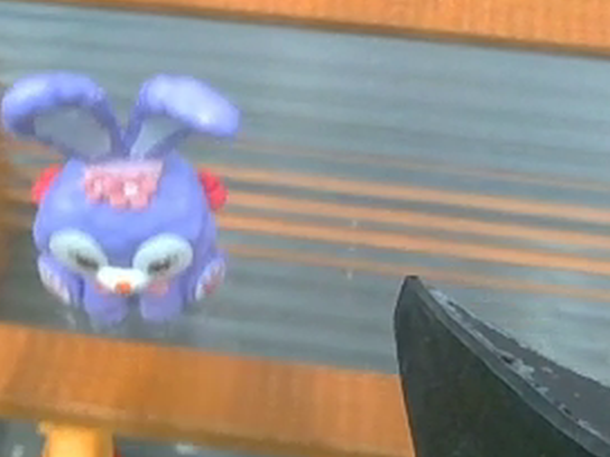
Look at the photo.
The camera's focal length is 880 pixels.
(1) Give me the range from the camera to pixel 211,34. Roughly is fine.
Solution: 25 cm
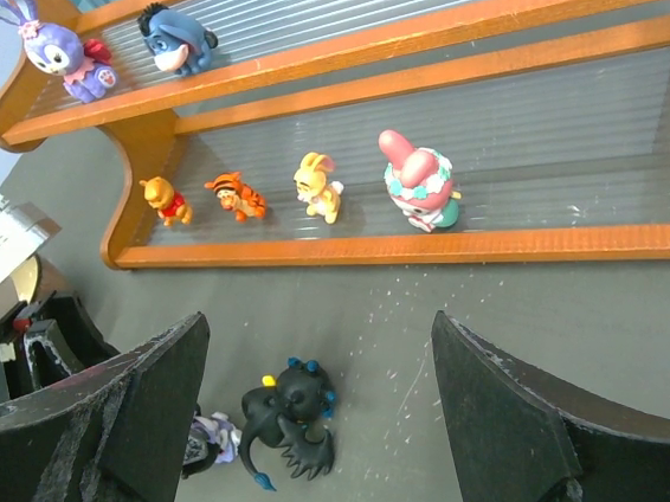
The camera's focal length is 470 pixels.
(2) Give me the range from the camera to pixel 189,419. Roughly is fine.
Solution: 13 cm
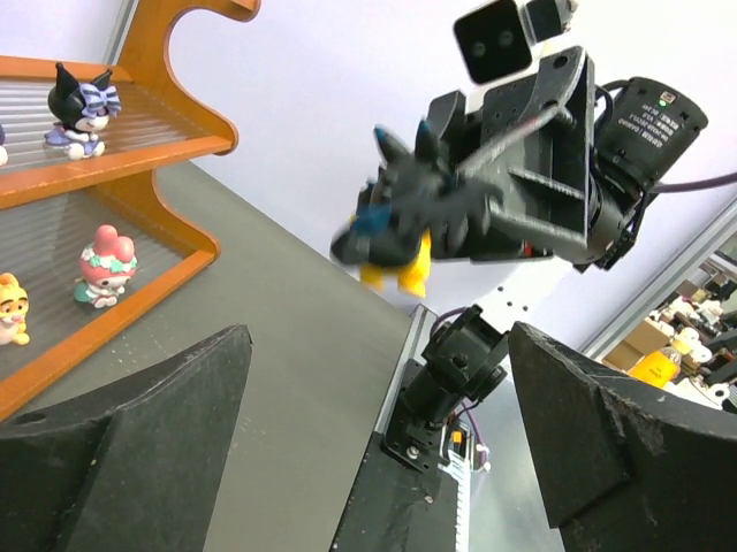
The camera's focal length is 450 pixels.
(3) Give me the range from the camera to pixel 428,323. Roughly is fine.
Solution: 83 cm
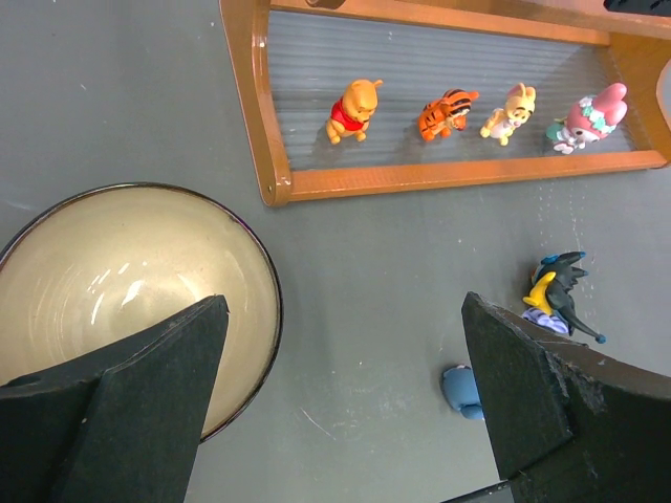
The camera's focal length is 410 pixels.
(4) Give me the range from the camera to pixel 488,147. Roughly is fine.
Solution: 39 cm
